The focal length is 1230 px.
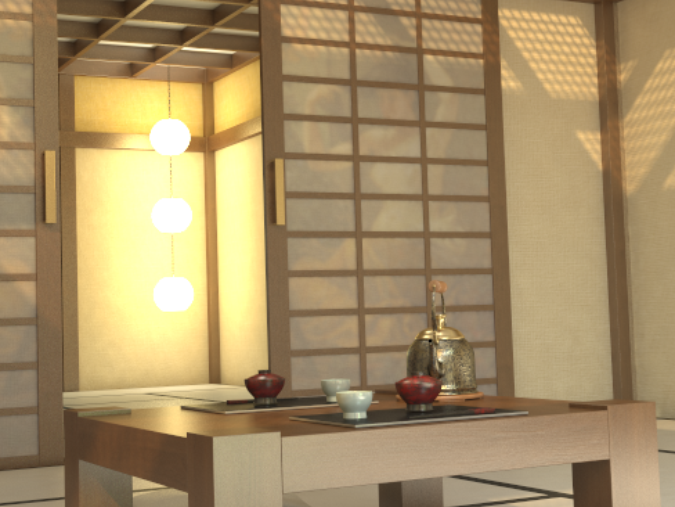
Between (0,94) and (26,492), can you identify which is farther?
(0,94)

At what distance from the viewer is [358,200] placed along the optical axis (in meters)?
5.77

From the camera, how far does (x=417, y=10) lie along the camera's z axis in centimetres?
599

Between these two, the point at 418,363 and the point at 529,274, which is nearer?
the point at 418,363

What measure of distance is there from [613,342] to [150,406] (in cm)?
351

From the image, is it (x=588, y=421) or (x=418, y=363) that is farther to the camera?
(x=418, y=363)

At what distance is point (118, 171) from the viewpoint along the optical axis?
11.5m

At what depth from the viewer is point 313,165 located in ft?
18.7

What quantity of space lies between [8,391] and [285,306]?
127cm

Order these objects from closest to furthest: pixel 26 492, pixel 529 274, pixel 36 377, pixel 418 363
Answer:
pixel 418 363, pixel 26 492, pixel 36 377, pixel 529 274

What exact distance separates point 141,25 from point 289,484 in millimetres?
8391

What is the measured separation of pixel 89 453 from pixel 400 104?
3428 mm

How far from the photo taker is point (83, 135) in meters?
11.3

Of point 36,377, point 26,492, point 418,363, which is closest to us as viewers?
point 418,363

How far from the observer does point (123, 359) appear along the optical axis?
1141 centimetres

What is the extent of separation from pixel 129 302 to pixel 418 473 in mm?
9380

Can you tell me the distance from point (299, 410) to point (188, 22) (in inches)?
282

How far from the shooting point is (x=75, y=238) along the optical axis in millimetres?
11217

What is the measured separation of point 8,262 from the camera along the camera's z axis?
503 centimetres

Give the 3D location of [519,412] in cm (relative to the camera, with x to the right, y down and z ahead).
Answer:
(37, 32, 249)

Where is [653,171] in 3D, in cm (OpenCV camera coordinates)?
(165, -43, 638)

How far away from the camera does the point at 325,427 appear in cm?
236

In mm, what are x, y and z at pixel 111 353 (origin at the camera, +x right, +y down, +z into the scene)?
(-2079, 921, 11352)
